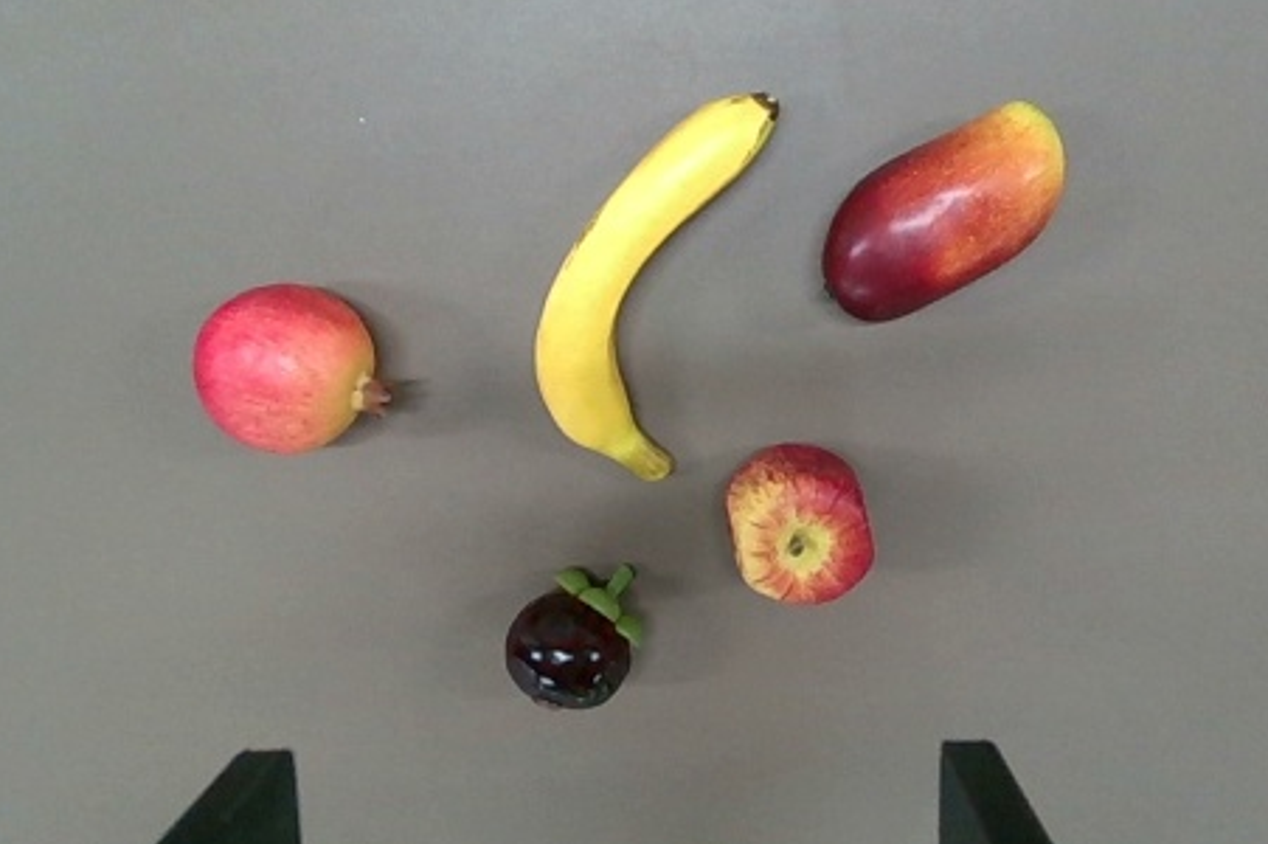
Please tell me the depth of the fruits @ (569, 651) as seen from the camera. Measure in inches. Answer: ~20.3 in
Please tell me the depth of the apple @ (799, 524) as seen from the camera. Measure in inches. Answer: ~19.2 in
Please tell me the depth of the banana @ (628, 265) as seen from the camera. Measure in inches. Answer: ~19.3 in
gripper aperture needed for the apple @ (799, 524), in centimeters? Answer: ~6.1 cm
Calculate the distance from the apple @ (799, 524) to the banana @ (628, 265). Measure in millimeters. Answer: ~139 mm
